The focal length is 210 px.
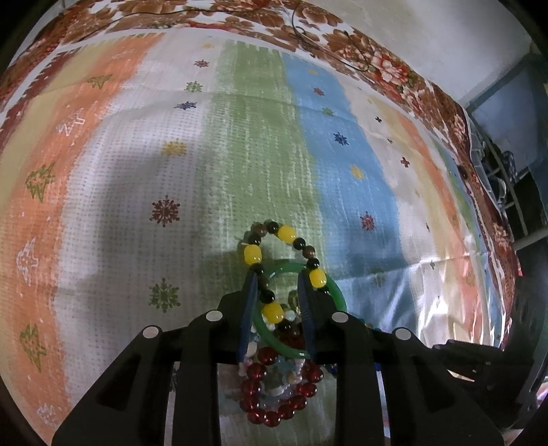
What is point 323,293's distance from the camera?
0.316 feet

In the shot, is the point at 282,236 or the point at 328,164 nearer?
the point at 282,236

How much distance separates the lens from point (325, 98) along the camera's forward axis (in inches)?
11.22

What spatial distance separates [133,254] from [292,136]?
0.190 m

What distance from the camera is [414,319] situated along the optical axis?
19.5 cm

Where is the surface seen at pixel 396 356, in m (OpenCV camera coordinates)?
(0.041, 0.045, 0.054)

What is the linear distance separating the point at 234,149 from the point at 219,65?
0.548 ft

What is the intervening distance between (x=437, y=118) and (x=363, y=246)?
927 mm

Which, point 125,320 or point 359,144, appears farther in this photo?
point 359,144

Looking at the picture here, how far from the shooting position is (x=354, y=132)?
273 mm

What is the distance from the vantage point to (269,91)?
23.5 centimetres

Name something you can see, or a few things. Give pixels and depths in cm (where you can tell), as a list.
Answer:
- striped woven cloth (103, 206): 11.5 cm
- yellow-and-black beaded bracelet (252, 255)

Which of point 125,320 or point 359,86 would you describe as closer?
point 125,320

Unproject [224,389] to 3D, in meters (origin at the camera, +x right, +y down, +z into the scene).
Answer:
(-0.036, 0.110, 0.108)

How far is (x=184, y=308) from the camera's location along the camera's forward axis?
0.120 m

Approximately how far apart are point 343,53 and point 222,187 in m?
0.625

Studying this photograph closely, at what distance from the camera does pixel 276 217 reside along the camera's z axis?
0.171 metres

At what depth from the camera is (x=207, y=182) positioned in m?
0.158
